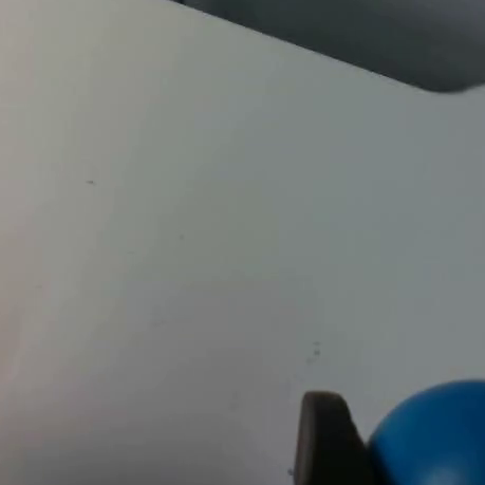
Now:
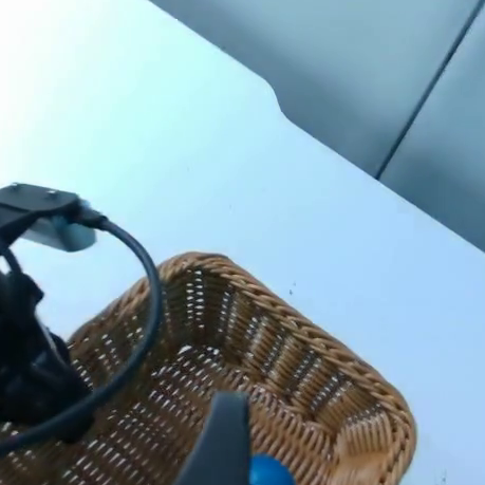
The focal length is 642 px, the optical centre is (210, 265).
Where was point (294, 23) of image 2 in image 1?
out of view
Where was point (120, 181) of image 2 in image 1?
out of view
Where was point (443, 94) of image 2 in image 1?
out of view
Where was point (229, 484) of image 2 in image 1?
on the gripper
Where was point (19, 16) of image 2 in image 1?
out of view
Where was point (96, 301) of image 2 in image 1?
out of view
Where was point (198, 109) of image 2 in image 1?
out of view
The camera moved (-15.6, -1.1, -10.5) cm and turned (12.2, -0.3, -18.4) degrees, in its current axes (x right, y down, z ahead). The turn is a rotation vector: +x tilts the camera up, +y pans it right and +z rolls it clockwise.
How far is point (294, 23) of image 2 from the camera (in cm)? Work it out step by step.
Match in image 1: out of view, so can't triangulate
Depth by eye ≈ 70.3 cm
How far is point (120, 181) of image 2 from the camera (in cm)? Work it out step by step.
Match in image 1: out of view, so can't triangulate
Depth by eye ≈ 61.2 cm
